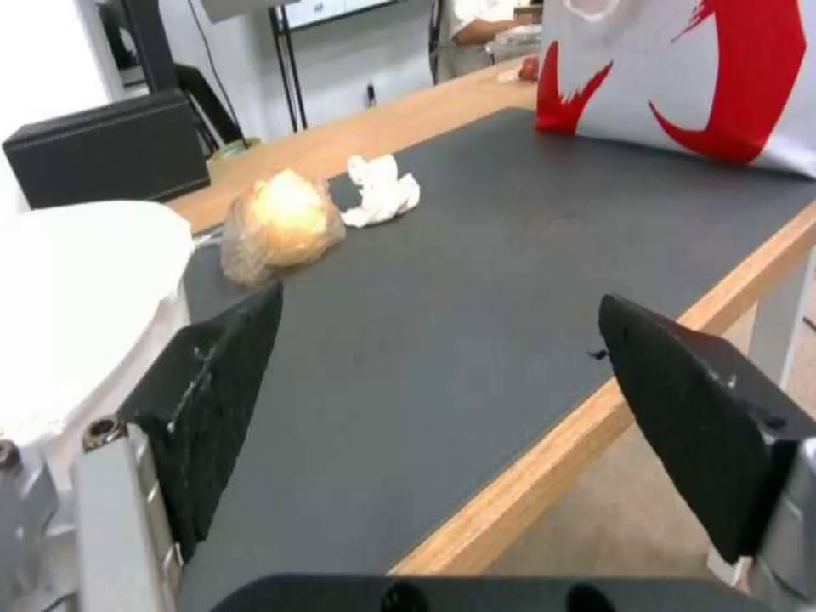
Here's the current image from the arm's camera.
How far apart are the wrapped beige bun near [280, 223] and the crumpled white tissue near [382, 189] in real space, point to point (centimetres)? 10.6 centimetres
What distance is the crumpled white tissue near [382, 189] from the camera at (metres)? 0.401 metres
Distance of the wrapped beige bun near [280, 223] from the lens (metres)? 0.341 metres
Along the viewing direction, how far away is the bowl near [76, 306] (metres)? 0.243 metres
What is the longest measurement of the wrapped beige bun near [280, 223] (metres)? 0.099 metres
